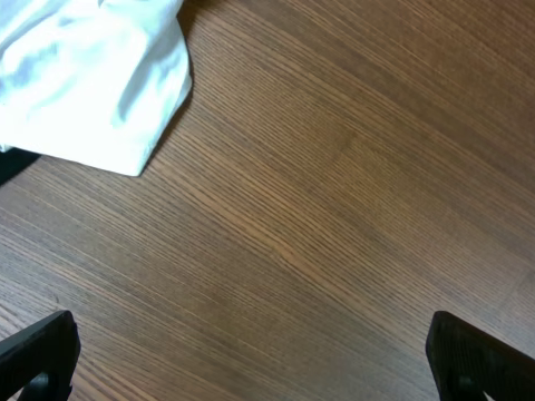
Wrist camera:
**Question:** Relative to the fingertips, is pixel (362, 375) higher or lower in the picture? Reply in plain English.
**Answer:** Pixel (362, 375) is lower in the picture.

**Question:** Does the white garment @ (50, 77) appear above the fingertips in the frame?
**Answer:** Yes.

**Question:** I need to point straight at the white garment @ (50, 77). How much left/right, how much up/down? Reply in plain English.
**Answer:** Needs 10.9 cm left and 4.7 cm up to point at the white garment @ (50, 77).

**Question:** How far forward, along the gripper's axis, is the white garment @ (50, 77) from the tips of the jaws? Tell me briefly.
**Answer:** 13.0 cm.

